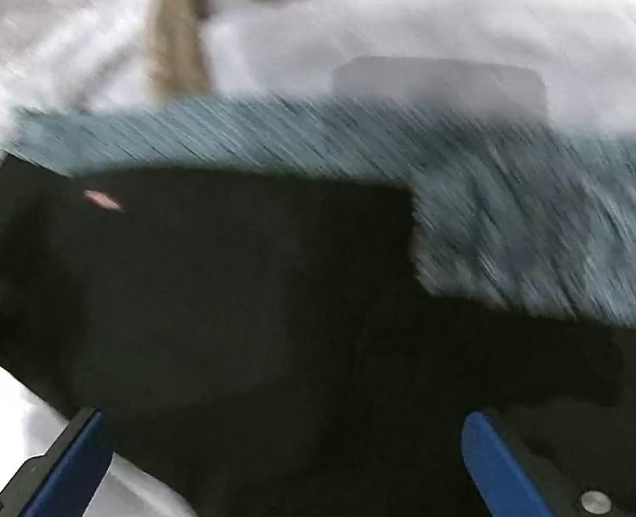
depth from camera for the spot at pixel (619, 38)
That's 141 mm.
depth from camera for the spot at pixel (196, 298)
That's 203 mm.
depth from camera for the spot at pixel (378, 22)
That's 189 mm.
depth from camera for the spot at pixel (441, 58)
That's 180 mm.
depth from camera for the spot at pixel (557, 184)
That's 160 mm.
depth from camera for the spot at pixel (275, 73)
That's 217 mm.
